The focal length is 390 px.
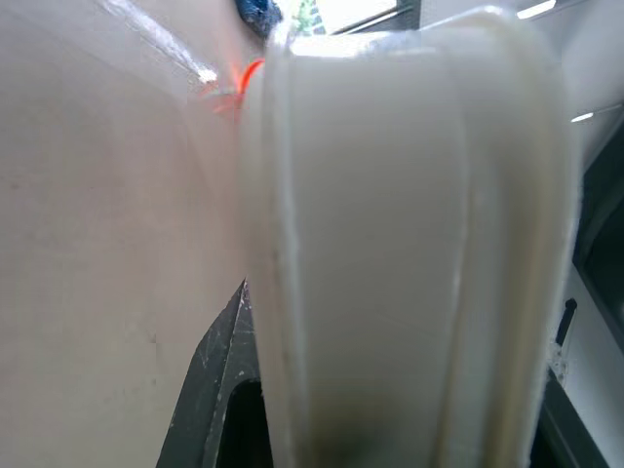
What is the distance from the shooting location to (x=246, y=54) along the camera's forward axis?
469mm

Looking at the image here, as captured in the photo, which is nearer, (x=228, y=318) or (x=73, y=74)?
(x=228, y=318)

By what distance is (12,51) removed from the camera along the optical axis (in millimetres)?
146

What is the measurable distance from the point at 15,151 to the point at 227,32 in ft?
1.115

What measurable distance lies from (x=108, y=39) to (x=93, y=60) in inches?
1.02

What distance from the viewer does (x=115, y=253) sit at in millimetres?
168

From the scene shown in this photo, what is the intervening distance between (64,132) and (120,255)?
5.7 centimetres

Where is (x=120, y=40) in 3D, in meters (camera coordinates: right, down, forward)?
(-0.109, -0.112, 0.217)

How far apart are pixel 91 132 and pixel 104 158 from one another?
0.042 ft

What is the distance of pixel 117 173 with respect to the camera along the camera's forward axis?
18.5cm

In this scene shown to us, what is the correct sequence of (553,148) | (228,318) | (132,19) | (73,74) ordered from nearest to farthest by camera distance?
(553,148) < (228,318) < (73,74) < (132,19)

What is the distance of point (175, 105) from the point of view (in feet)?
0.843

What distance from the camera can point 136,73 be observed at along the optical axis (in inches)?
8.83

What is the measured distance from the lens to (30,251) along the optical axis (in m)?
0.131

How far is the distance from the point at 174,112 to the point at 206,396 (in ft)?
0.756

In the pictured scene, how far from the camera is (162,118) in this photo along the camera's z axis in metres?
0.237

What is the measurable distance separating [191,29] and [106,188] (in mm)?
208

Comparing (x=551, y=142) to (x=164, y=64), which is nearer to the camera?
(x=551, y=142)

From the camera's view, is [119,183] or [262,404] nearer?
[262,404]

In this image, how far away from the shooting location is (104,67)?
197mm

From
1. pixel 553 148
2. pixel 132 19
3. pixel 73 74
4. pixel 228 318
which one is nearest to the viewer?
pixel 553 148

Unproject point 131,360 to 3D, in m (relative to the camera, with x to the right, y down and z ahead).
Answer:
(-0.075, 0.052, 0.158)

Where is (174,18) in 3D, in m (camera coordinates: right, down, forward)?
(-0.106, -0.166, 0.290)
